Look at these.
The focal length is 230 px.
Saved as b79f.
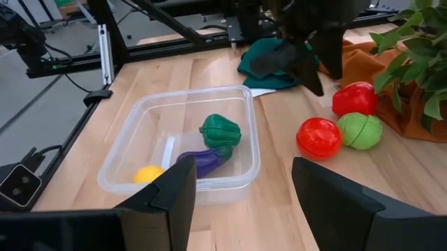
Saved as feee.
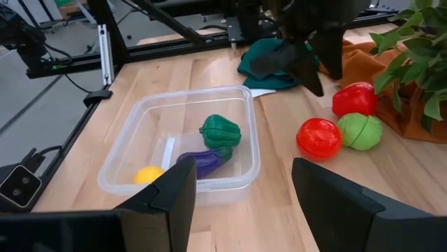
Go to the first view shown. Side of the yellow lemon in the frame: left.
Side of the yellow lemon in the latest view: left.
